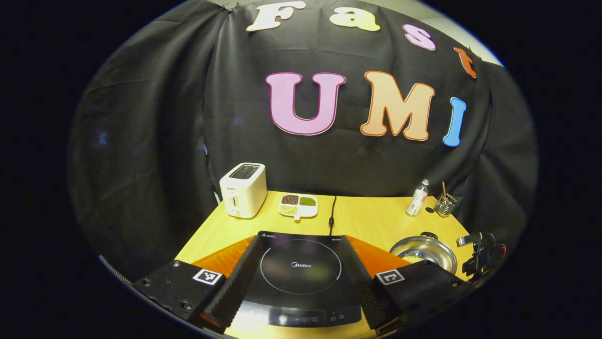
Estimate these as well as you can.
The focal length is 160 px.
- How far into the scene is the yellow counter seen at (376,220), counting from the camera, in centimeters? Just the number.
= 55.0
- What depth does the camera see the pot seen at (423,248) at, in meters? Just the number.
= 0.297
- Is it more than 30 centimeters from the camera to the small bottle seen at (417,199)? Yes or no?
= yes
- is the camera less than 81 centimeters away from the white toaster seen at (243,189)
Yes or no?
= yes
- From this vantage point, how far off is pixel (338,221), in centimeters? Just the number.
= 54.3
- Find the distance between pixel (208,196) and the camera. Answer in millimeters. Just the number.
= 829
